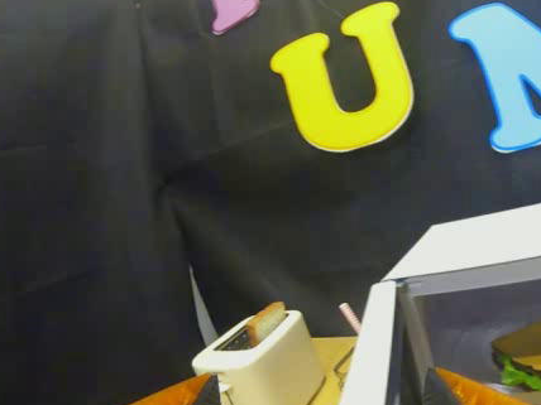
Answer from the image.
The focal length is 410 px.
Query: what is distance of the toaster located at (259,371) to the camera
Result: Close to 51.9 centimeters.
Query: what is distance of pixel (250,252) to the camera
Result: Close to 100.2 centimeters.
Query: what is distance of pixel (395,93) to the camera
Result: Close to 73.1 centimeters.
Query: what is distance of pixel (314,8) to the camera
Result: Close to 81.3 centimeters.
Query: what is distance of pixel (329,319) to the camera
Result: Close to 89.3 centimeters.
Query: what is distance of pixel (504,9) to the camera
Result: Close to 56.4 centimeters.
